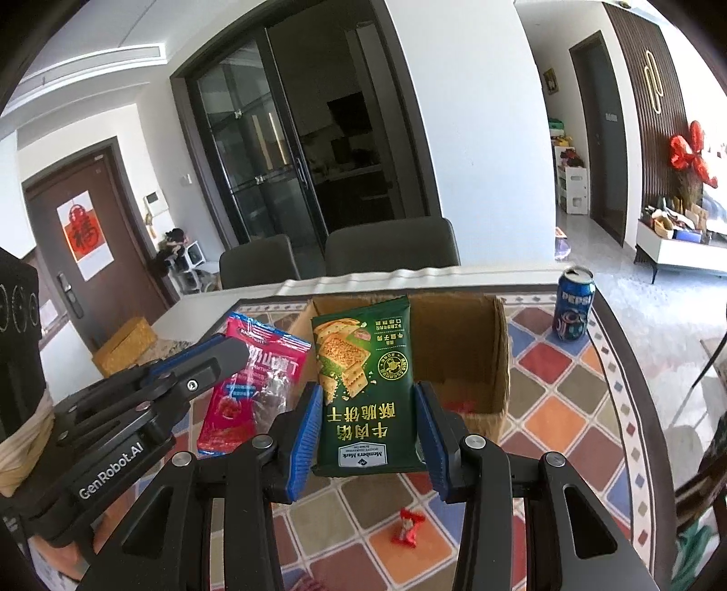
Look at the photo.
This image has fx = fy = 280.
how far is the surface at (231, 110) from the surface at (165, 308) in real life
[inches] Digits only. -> 68.2
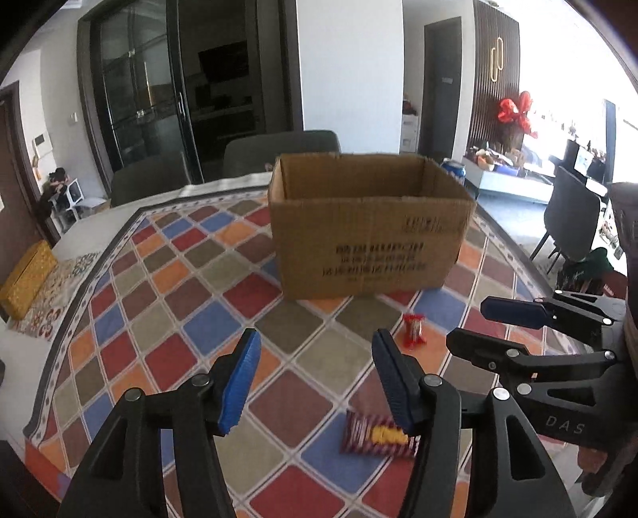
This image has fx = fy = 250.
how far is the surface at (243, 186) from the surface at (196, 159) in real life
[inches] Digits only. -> 42.5
